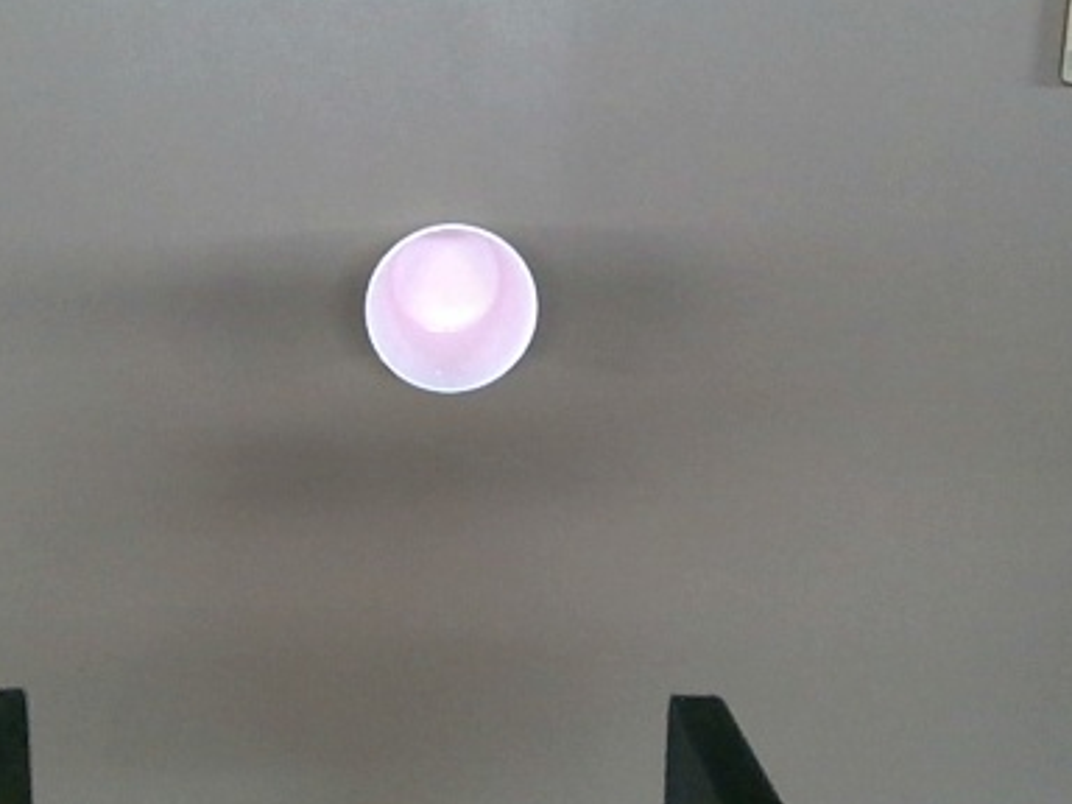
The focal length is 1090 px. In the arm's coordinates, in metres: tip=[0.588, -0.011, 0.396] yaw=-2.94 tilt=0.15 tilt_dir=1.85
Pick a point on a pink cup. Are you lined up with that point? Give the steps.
Pink cup: pixel (453, 297)
Where the gripper would land: (390, 253)
Offset right in the image ≈ 0.031 m
Offset up in the image ≈ -0.025 m
Image right, in the arm's axes = (cos(yaw), sin(yaw)) = (cos(-2.94), sin(-2.94)) = (-0.980, -0.200)
Image up, in the arm's axes = (-sin(yaw), cos(yaw)) = (0.200, -0.980)
Move = offset right × image right + offset up × image up = 0.031 × (-0.980, -0.200) + (-0.025) × (0.200, -0.980) = (-0.035, 0.018) m
New position = tip + move = (0.588, -0.011) + (-0.035, 0.018) = (0.553, 0.007) m
Distance to move = √((-0.035)² + 0.018²) = 0.039 m
Lined up (within 0.02 m)? 0.039 ≥ 0.02, so no
